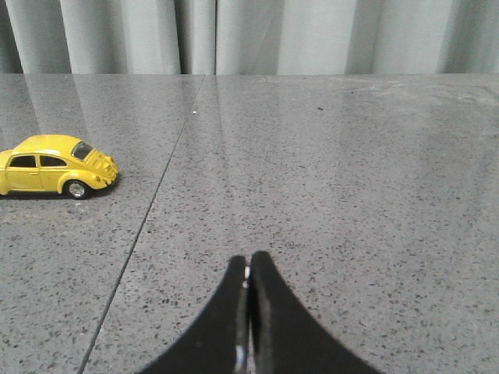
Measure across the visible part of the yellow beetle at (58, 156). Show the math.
Real size ≈ 4.8 cm
Edge pixels: (57, 192), (60, 134)
Size in pixels = √((60 - 57)² + (192 - 134)²) = 58 px
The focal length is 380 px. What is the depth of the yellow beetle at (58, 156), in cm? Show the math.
Depth = focal length × real size / size in pixels = 380 × 4.8 / 58 = 31.4 cm
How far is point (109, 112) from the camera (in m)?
0.490
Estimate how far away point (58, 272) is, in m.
0.226
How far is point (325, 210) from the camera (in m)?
0.285
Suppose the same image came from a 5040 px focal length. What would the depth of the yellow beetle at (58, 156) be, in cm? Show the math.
Depth = focal length × real size / size in pixels = 5040 × 4.8 / 58 = 417.1 cm
